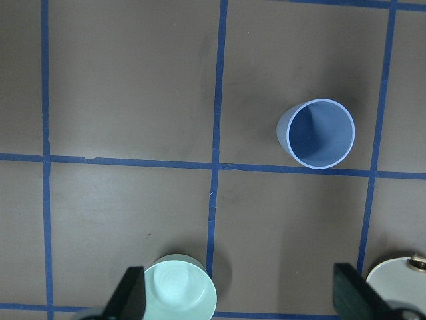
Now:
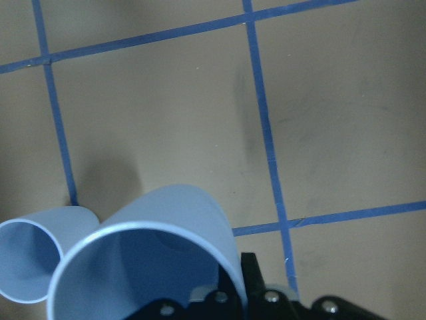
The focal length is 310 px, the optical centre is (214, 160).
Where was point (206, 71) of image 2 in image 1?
[180, 28]
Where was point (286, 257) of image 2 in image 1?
[211, 191]
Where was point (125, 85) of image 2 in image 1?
[110, 22]
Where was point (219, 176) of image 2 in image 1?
[173, 116]
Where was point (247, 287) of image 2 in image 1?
on the gripper
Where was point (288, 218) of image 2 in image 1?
[220, 161]
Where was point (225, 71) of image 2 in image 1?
[196, 32]
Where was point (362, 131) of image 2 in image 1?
[289, 106]
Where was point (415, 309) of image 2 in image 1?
[297, 247]
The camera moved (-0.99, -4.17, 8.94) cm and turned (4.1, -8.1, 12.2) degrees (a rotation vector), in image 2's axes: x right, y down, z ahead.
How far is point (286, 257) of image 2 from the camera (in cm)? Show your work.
In image 1: (211, 191)
Lens distortion: small
With the camera's turn undone = (211, 191) rotated by (-4.1, 8.1, -12.2) degrees = (264, 209)
Parallax in y = 209 − 257 = -48 px
Pixels from centre = 209 − 160 = 49 px
Depth = (focal length × move down − pixels from centre × move ahead) / parallax = (310 × (-4.17) − 49 × 8.94) / (-48) = (-1292.7 − 438.06) / (-48) = -1730.76 / (-48) = 36.1 cm
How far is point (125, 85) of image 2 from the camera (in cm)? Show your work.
In image 1: (110, 22)
Lens distortion: small
With the camera's turn undone = (110, 22) rotated by (-4.1, 8.1, -12.2) degrees = (136, 71)
Parallax in y = 71 − 85 = -14 px
Pixels from centre = 71 − 160 = -89 px
Depth = (focal length × move down − pixels from centre × move ahead) / parallax = (310 × (-4.17) − (-89) × 8.94) / (-14) = (-1292.7 − (-795.66)) / (-14) = -497.04 / (-14) = 35.5 cm
